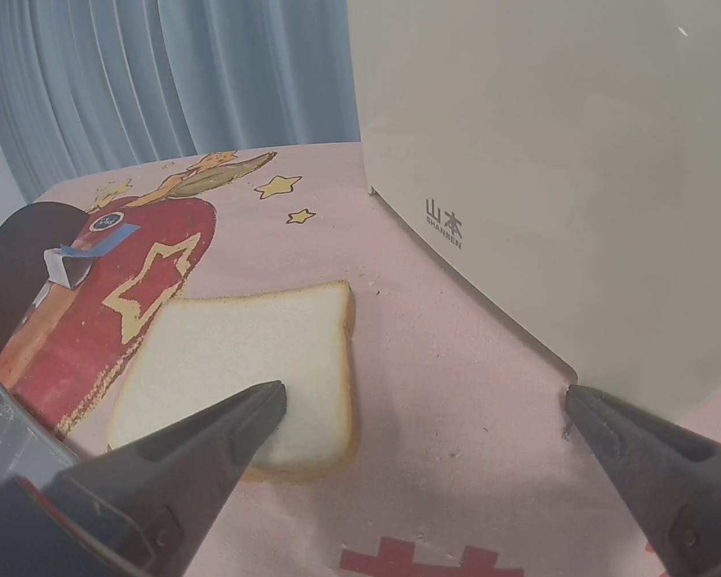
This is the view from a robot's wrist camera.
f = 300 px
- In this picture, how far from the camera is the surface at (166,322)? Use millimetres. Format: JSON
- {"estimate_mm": 144}
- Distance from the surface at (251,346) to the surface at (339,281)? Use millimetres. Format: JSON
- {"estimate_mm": 49}
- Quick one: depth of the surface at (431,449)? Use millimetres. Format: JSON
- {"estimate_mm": 88}
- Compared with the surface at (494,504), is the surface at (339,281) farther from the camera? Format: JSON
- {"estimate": true}
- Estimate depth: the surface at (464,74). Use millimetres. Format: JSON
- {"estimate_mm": 70}
